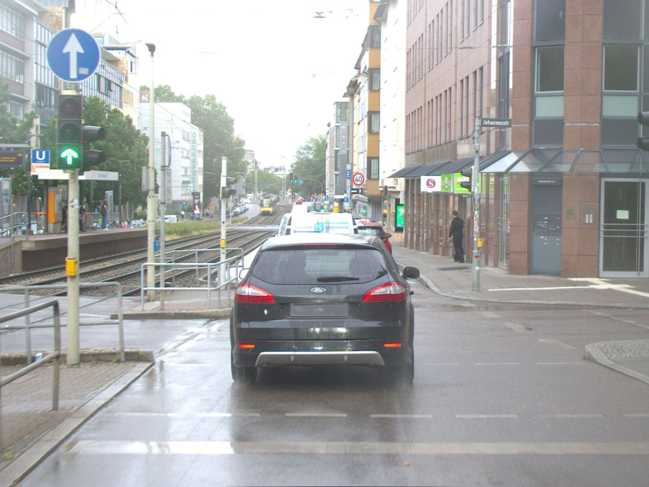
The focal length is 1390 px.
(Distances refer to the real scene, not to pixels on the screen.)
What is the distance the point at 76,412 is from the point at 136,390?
178cm

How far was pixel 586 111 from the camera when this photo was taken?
34590mm

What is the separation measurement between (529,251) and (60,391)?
23848mm

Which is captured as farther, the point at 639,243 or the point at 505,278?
the point at 639,243

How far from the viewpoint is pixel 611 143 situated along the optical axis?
34.5 meters

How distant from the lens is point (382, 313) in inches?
497

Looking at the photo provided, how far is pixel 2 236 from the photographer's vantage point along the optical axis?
4658 cm

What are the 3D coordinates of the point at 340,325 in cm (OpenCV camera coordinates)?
(15, 74, 1266)

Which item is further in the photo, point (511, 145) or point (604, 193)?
point (511, 145)

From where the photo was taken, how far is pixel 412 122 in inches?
3035

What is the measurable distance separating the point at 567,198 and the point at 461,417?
24.4 metres

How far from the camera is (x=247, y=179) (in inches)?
1319

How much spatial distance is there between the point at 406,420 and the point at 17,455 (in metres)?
4.28

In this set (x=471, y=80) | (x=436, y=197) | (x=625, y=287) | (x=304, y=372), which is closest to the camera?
(x=304, y=372)

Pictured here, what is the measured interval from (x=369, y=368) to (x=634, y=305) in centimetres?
1375

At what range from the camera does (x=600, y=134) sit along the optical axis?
34526mm

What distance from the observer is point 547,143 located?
35.5 metres

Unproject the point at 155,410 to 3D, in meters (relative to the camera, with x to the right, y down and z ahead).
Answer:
(-1.44, 1.41, 11.87)

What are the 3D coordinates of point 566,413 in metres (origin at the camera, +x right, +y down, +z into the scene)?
(2.01, 1.41, 11.57)

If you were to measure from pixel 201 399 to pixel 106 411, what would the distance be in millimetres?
1181

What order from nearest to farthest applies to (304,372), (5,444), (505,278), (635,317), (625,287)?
(5,444) < (304,372) < (635,317) < (625,287) < (505,278)

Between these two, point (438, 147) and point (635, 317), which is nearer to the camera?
point (635, 317)

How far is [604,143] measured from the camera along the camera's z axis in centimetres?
3449
